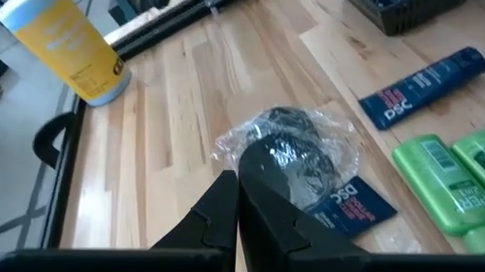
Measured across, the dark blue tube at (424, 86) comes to 3 cm.
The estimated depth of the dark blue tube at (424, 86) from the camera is 29 cm.
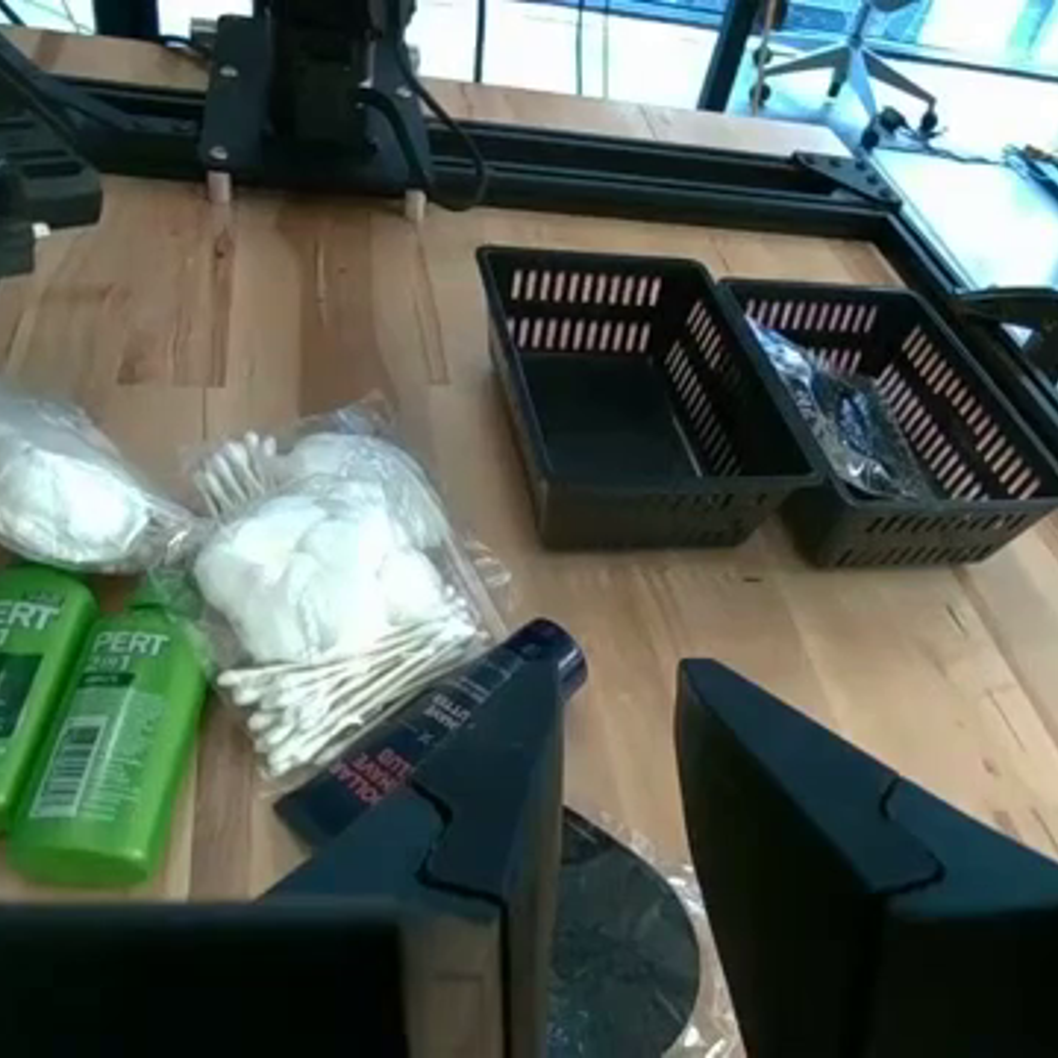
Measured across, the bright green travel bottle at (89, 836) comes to 4 cm.
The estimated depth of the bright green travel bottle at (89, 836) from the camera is 24 cm.
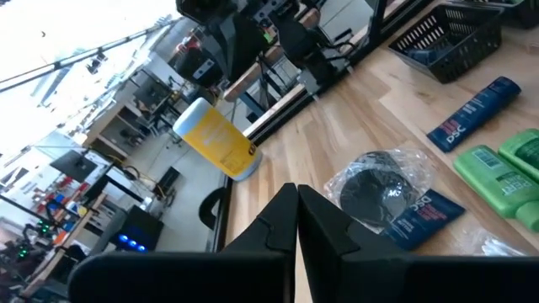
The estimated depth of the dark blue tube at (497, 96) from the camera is 31 cm.
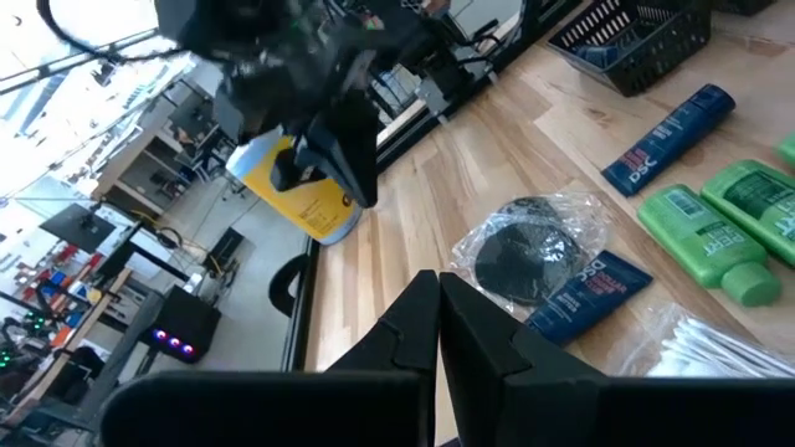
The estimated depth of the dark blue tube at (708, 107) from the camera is 31 cm.
